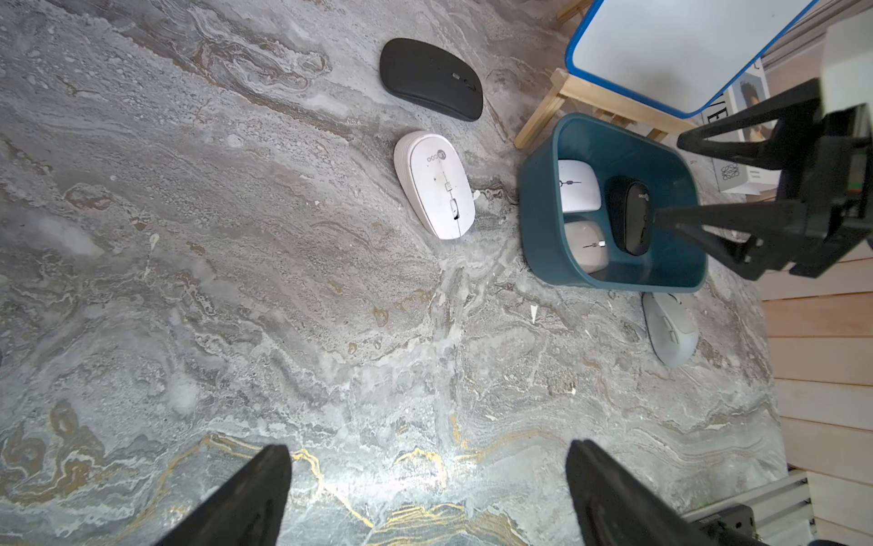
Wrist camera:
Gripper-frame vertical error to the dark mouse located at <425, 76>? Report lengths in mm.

Up: 117 mm

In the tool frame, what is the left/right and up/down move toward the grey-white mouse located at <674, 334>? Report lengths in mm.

Right: 297 mm, then down: 136 mm

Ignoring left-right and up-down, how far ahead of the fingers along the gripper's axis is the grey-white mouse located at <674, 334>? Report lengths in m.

0.238 m

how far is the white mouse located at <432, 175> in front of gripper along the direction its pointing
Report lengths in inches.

8.3 in

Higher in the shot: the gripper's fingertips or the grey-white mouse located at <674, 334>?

The grey-white mouse located at <674, 334>

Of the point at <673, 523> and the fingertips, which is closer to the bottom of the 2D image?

The point at <673, 523>

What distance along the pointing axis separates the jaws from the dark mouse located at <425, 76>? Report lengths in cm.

27.7 cm

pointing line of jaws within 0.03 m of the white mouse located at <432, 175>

No

